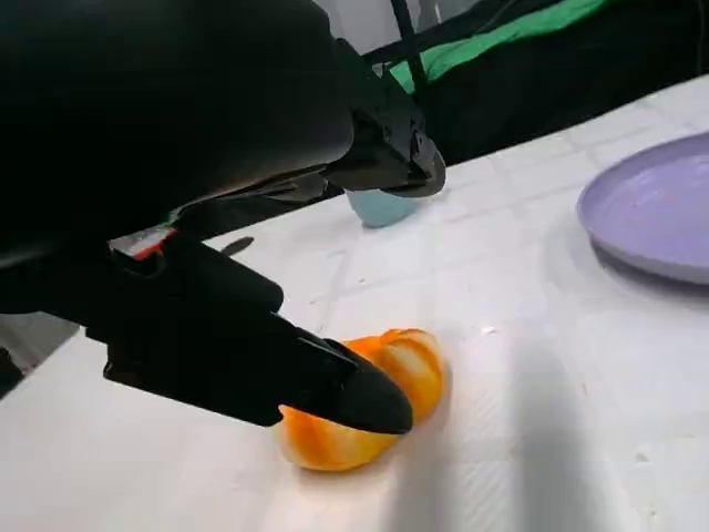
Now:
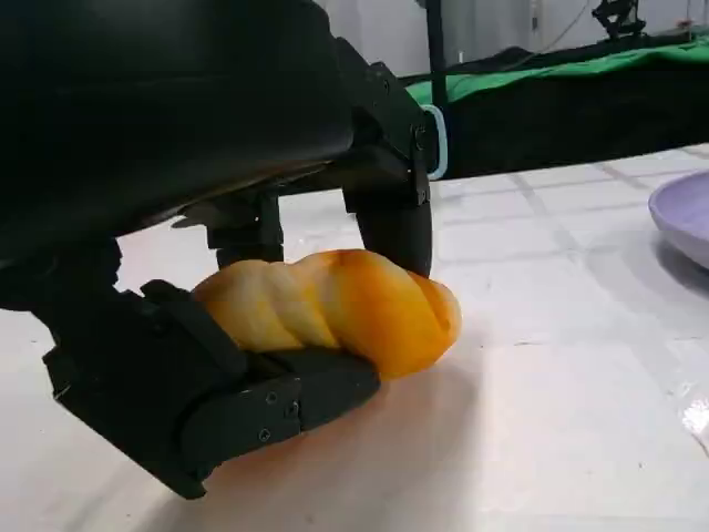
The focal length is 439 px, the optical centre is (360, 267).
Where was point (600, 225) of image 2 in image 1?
[556, 210]
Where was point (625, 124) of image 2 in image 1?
[596, 70]
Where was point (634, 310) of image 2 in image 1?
[564, 293]
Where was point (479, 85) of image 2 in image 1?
[454, 59]
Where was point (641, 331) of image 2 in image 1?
[566, 310]
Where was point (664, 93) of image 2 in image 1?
[628, 33]
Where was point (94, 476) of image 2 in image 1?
[249, 458]
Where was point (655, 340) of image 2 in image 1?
[572, 316]
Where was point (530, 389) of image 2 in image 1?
[492, 364]
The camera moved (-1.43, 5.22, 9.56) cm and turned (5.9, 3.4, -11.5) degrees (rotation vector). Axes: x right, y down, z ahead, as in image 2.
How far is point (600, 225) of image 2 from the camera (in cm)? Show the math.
Match in image 1: (556, 210)
Lens distortion: small
Corrected for the turn = (556, 210) rotated by (-5.9, -3.4, 11.5) degrees = (528, 292)
Shift in x = 528 - 600 = -72 px
Pixels from centre = 528 - 360 = 168 px
Depth = (focal length * move right - pixels from centre * move ahead) / shift = (439 * (-1.43) - 168 * 9.56) / (-72) = (-627.77 - 1606.08) / (-72) = -2233.85 / (-72) = 31.0 cm
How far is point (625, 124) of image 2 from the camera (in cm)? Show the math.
Match in image 1: (596, 70)
Lens distortion: small
Corrected for the turn = (596, 70) rotated by (-5.9, -3.4, 11.5) degrees = (584, 171)
Shift in y = 171 - 124 = 47 px
Pixels from centre = 171 - 267 = -96 px
Depth = (focal length * move down - pixels from centre * move ahead) / shift = (439 * 5.22 - (-96) * 9.56) / 47 = (2291.58 - (-917.76)) / 47 = 3209.34 / 47 = 68.3 cm
